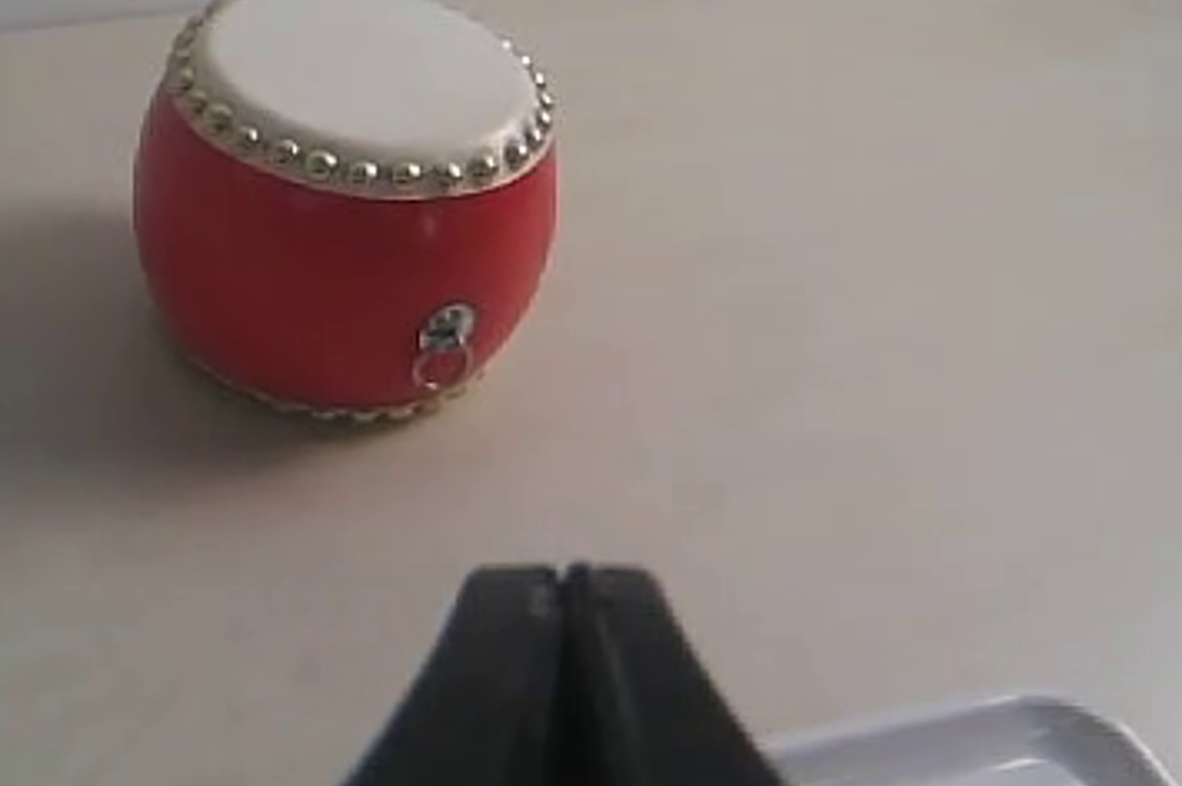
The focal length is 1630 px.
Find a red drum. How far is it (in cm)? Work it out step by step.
Location: (347, 164)
Edge pixels: (137, 159), (551, 242)
Size in pixels = √((551 − 137)² + (242 − 159)²) = 422 px
Physical size ≈ 13.3 cm
Depth = focal length × physical size ÷ size in pixels = 1630 × 13.3 ÷ 422 = 51.4 cm
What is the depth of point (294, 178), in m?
0.475
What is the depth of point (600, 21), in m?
0.809
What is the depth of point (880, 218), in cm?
70.7
